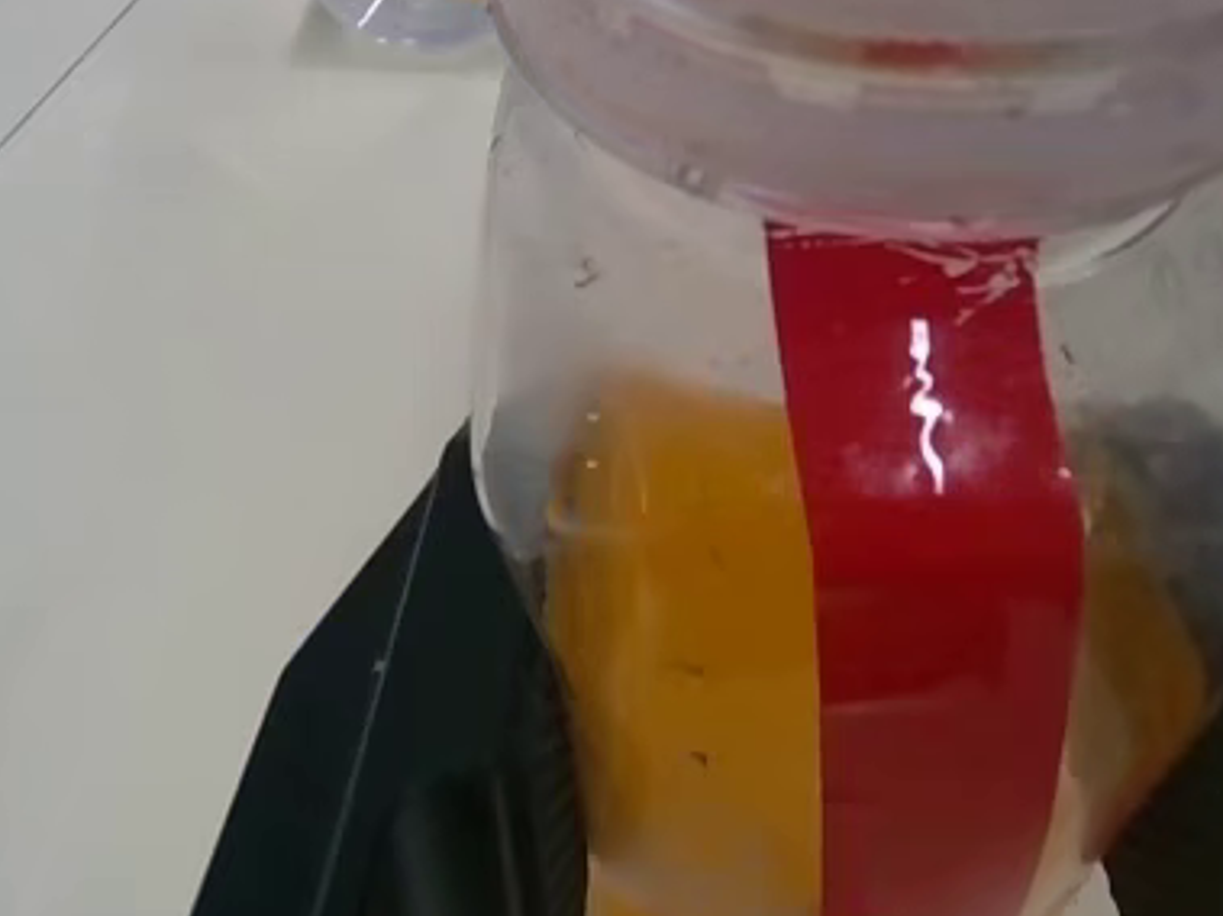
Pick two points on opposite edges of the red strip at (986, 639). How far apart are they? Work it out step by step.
Actual span ≈ 1.2 cm
Edges: (819, 646), (1077, 636)
Span in pixels = sqrt((1077 - 819)^2 + (646 - 636)^2) = 258 px
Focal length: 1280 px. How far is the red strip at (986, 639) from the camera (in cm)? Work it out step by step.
Depth = focal length * actual span / span in pixels = 1280 * 1.2 / 258 = 6.0 cm
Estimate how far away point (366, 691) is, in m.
0.063
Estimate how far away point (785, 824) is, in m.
0.065
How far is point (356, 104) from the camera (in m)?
0.316
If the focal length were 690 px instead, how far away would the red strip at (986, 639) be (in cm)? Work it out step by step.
Depth = focal length * actual span / span in pixels = 690 * 1.2 / 258 = 3.2 cm
